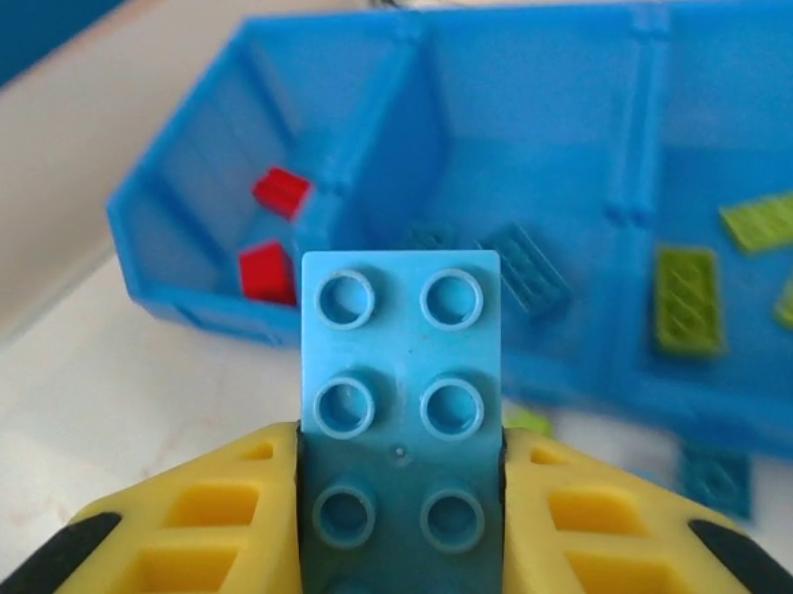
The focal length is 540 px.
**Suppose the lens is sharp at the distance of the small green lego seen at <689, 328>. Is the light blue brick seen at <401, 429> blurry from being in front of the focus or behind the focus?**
in front of the focus

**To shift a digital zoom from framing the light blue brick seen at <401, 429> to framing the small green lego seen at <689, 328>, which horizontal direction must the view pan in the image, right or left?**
right

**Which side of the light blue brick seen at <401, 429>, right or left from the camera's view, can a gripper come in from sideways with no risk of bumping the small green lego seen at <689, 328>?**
left

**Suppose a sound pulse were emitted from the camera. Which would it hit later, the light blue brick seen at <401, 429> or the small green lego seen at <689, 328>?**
the small green lego

